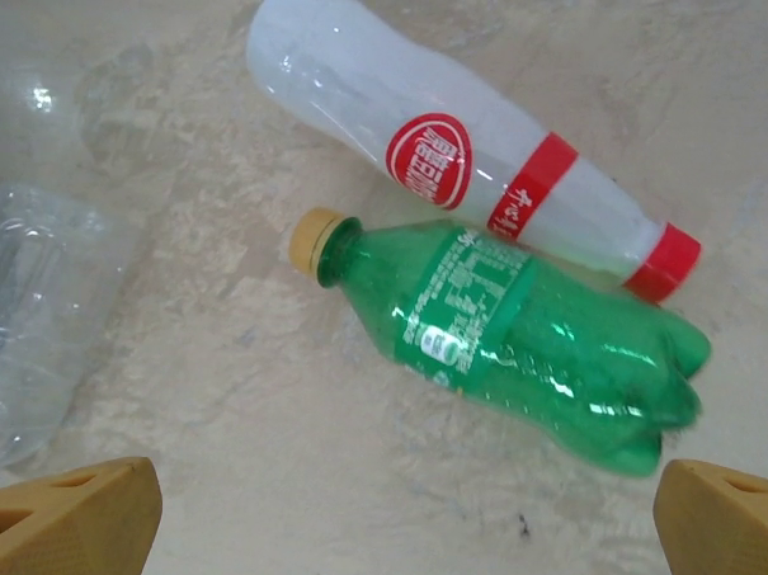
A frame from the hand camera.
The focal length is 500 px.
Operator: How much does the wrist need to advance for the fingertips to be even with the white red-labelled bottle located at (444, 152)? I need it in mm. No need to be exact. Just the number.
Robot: 130
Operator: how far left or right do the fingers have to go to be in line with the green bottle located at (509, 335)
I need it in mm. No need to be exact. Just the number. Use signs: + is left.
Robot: -34
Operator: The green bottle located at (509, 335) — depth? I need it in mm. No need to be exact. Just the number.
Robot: 165
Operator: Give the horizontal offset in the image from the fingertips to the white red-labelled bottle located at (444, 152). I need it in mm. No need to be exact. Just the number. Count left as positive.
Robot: -14
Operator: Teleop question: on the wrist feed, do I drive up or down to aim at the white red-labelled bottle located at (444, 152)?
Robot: up
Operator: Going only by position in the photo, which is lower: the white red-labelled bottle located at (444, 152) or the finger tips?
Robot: the finger tips
